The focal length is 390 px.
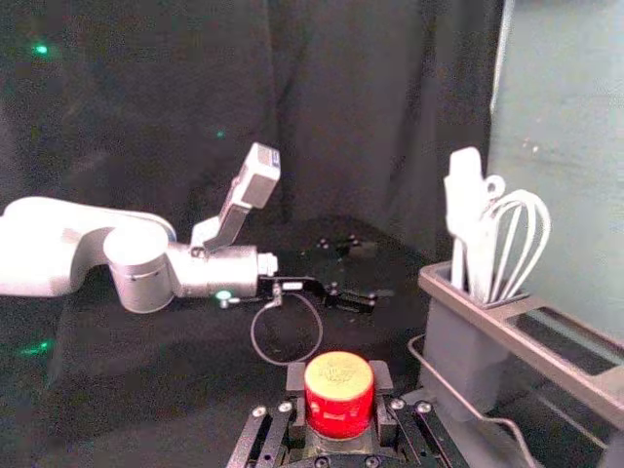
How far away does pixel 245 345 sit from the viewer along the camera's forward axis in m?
0.481

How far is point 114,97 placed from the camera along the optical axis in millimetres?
683

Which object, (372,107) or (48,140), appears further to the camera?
(372,107)

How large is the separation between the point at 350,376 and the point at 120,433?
1.108 ft

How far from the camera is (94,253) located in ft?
1.338

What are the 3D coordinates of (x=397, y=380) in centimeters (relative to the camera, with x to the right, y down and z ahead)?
(9.7, 16.5, 43.2)

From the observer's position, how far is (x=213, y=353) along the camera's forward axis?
0.469m

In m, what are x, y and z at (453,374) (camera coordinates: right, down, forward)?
(0.120, 0.118, 0.322)

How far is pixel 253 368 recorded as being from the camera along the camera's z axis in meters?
0.446

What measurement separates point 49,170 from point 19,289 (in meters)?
0.428

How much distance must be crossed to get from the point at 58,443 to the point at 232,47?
65.0cm

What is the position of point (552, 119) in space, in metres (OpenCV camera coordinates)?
(0.479, -0.230, 0.757)

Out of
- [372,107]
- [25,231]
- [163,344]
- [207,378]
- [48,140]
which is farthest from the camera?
[372,107]

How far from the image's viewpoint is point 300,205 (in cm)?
88.4

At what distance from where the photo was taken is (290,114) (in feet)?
2.610

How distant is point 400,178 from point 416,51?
0.282 m

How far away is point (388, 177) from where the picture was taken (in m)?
0.920

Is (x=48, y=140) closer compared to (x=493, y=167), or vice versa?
(x=48, y=140)

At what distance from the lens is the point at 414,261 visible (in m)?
0.694

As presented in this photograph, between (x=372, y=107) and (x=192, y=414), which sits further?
(x=372, y=107)

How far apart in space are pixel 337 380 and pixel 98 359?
43.3cm

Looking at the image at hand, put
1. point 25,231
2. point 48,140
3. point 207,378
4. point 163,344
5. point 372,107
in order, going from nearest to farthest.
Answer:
point 25,231 → point 207,378 → point 163,344 → point 48,140 → point 372,107

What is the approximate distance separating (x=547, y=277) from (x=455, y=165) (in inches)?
26.05
